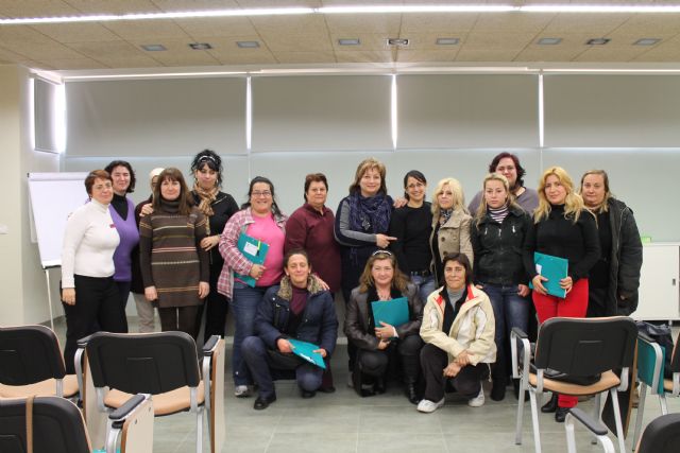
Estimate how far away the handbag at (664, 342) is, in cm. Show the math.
Edge pixels: (638, 321), (671, 375)
Real size ≈ 33.1 cm
Apparent size = √((671 − 638)² + (375 − 321)²) = 63 px
Focal length ≈ 560 px
Depth = focal length × real size ÷ apparent size = 560 × 33.1 ÷ 63 = 294.2 cm
